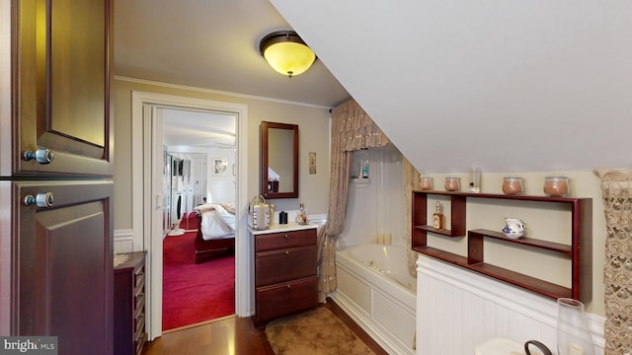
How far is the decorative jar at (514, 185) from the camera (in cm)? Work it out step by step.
Endpoints: (502, 186), (523, 186)
Actual size ≈ 9.5 cm
Size in the image = 523 − 502 = 21 px
Focal length ≈ 250 px
Distance from the camera = focal length × actual size ÷ size in the image = 250 × 9.5 ÷ 21 = 113.1 cm
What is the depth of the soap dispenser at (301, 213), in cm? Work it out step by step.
Endpoints: (301, 203), (301, 224)
Actual size ≈ 24.0 cm
Size in the image = 224 − 203 = 21 px
Distance from the camera = focal length × actual size ÷ size in the image = 250 × 24.0 ÷ 21 = 285.7 cm
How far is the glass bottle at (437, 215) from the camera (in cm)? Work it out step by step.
Endpoints: (438, 200), (438, 229)
Actual size ≈ 17.1 cm
Size in the image = 229 − 200 = 29 px
Distance from the camera = focal length × actual size ÷ size in the image = 250 × 17.1 ÷ 29 = 147.4 cm
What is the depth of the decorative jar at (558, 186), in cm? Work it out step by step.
Endpoints: (543, 187), (570, 187)
Actual size ≈ 10.3 cm
Size in the image = 570 − 543 = 27 px
Distance from the camera = focal length × actual size ÷ size in the image = 250 × 10.3 ÷ 27 = 95.4 cm
